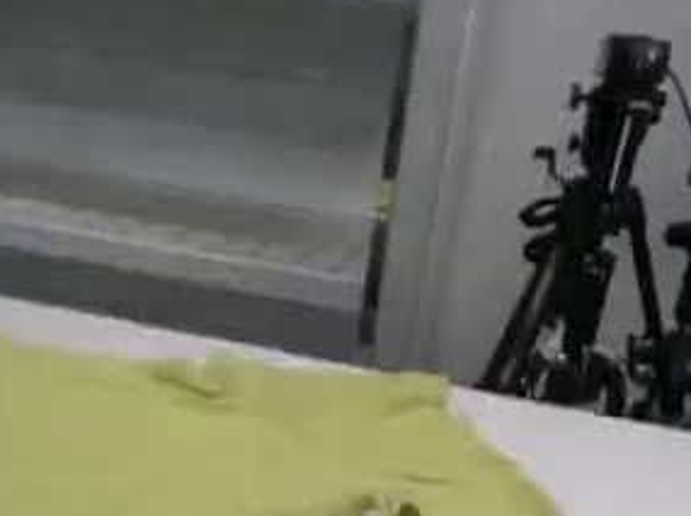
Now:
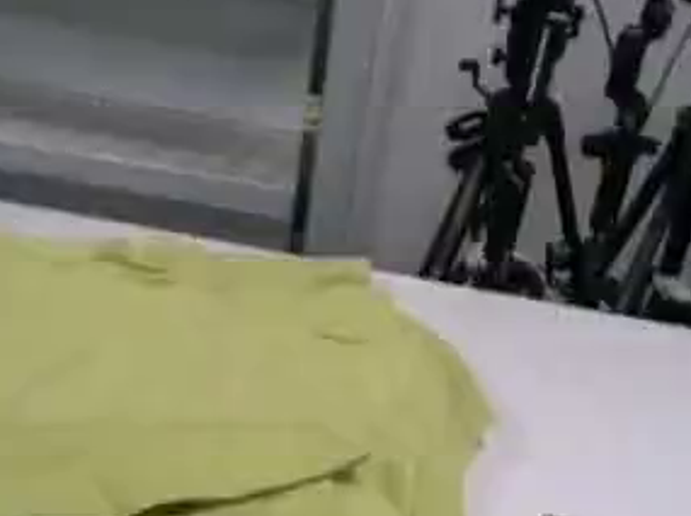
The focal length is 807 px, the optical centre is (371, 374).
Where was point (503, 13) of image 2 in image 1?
[579, 100]
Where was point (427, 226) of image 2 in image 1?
[501, 315]
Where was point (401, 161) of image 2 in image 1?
[473, 246]
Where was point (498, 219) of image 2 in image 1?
[576, 310]
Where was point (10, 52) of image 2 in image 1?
[90, 144]
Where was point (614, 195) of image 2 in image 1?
out of view
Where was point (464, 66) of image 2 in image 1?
[539, 153]
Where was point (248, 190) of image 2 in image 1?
[317, 281]
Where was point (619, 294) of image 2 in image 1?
out of view
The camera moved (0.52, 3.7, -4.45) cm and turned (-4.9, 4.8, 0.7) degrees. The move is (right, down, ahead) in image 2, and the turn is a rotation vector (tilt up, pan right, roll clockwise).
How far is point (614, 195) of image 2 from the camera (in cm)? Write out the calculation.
Same point in image 1: out of view, so can't triangulate
Depth by eye: about 109.2 cm
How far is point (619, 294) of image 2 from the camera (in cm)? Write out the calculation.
Same point in image 1: out of view, so can't triangulate
Depth by eye: about 112.2 cm
